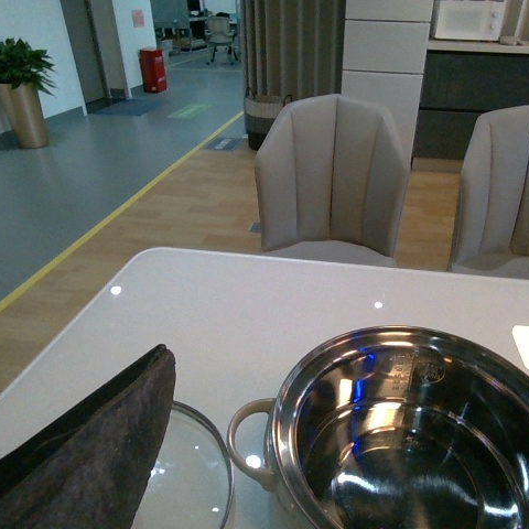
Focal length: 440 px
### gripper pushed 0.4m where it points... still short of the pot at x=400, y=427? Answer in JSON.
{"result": false}

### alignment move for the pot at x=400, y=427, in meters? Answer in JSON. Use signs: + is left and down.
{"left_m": -0.080, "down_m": 0.286}

